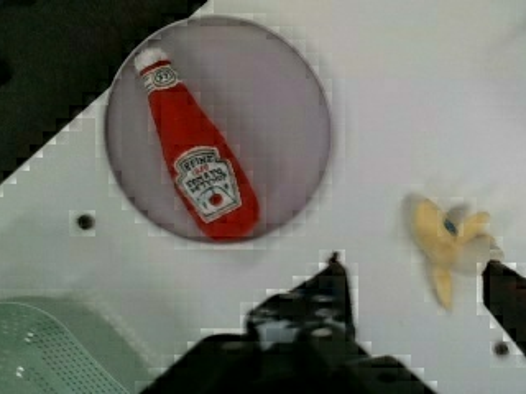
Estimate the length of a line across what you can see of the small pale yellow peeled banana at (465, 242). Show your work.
True size: about 7.3 cm
Edges: (428, 257), (487, 234)
Apparent size = sqrt((487 - 428)^2 + (257 - 234)^2) = 63 px
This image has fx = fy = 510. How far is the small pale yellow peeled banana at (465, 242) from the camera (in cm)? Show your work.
Distance = focal length * true size / apparent size = 510 * 7.3 / 63 = 59.1 cm
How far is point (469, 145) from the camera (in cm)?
57.0
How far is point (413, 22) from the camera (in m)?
0.572
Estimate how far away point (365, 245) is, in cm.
56.1
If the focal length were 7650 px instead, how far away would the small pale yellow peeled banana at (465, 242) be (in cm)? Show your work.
Distance = focal length * true size / apparent size = 7650 * 7.3 / 63 = 886.4 cm
